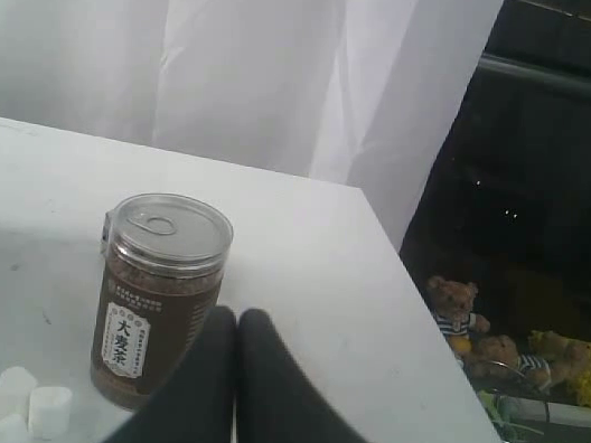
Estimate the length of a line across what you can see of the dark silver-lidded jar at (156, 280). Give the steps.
Real size ≈ 14.0 cm
Edges: (126, 408), (177, 195)
Size in pixels = √((177 - 126)² + (408 - 195)²) = 219 px
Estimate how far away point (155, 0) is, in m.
0.735
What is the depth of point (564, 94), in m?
1.395
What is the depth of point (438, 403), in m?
0.429
